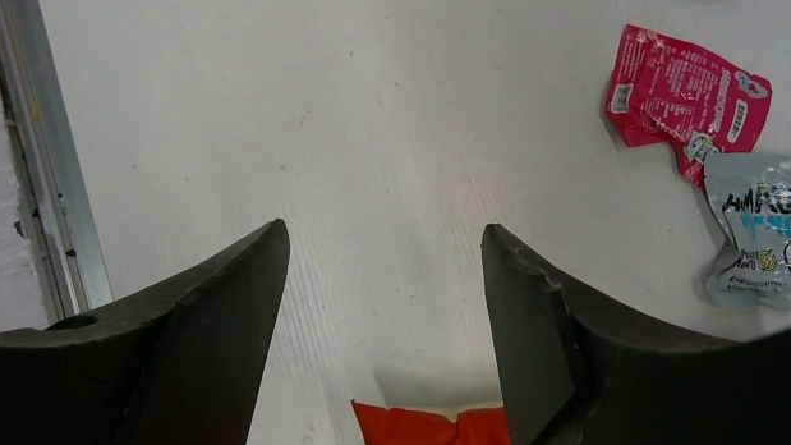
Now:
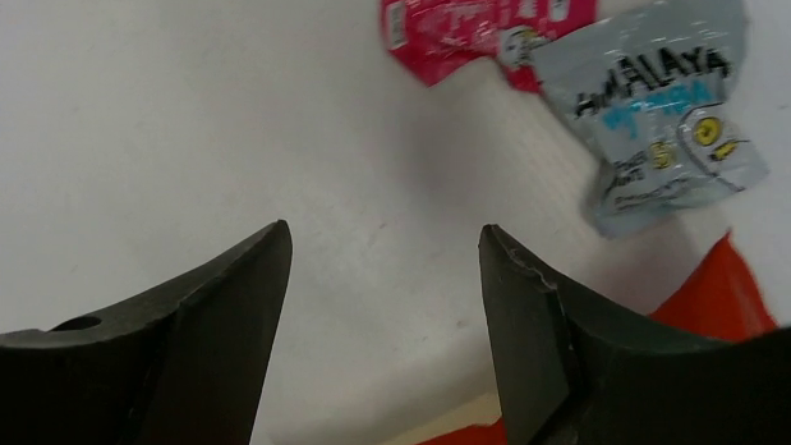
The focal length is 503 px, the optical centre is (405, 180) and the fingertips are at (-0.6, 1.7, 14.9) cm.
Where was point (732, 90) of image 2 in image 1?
out of view
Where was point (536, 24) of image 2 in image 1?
[716, 137]
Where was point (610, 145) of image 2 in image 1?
[739, 237]
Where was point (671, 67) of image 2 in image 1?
out of view
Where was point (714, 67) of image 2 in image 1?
out of view
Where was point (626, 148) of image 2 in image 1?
[748, 245]
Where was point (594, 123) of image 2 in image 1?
[734, 218]
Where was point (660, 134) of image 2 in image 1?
[770, 246]
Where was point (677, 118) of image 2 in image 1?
[787, 239]
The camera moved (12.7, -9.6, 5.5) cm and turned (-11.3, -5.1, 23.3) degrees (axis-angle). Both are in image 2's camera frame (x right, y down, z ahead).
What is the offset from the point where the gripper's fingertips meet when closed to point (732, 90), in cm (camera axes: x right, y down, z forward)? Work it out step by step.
Same point in image 1: out of view, so can't triangulate
Depth: about 21.7 cm
Right of the camera: about 14.3 cm
Down from the camera: about -3.9 cm
Offset = (right, down, depth) - fingertips = (14.3, -3.9, 21.7) - (-0.6, 1.7, 14.9) = (14.9, -5.6, 6.8) cm
Between the fingers? no
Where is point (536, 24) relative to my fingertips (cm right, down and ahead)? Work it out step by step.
Same point in image 1: (716, 137)
Lens distortion: small
With the camera's turn undone = (716, 137) rotated by (11.3, 5.1, -23.3) degrees = (734, -117)
Parallax in x = 734 - 536 = 198 px
Pixels from centre = 734 - 405 = 329 px
Depth = (focal length * move right - pixels from centre * move ahead) / parallax = (503 * 12.7 - 329 * 5.5) / 198 = (6388.1 - 1809.5) / 198 = 4578.6 / 198 = 23.1 cm
Right of the camera = (x - centre x) * depth / focal length = (536 - 405) * 23.1 / 503 = 6.0 cm
Down from the camera = (y - centre y) * depth / focal length = (24 - 180) * 23.1 / 503 = -7.2 cm
Offset = (right, down, depth) - fingertips = (6.0, -7.2, 23.1) - (-0.6, 1.7, 14.9) = (6.6, -8.9, 8.2) cm
Between the fingers? no
